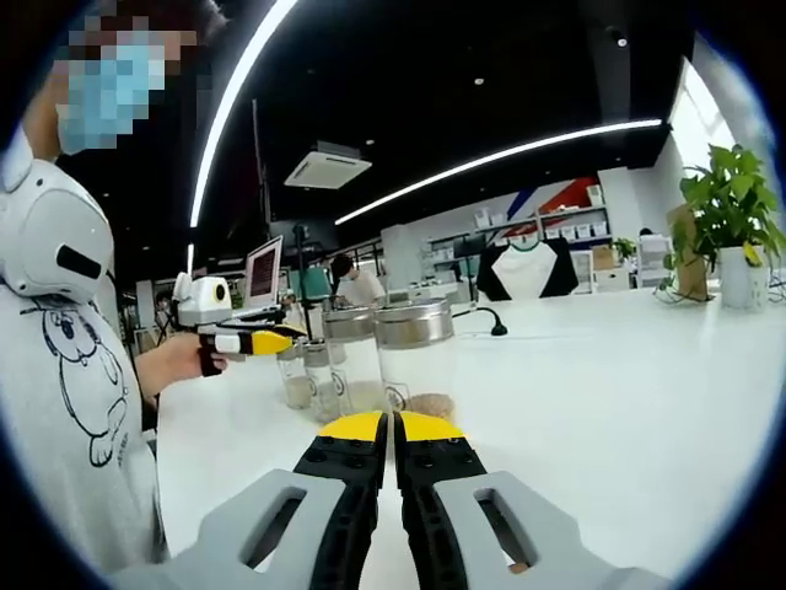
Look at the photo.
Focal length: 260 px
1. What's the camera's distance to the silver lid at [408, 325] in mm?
158 millimeters
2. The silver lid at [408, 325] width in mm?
27 millimeters
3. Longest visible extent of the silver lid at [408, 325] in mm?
50 millimeters
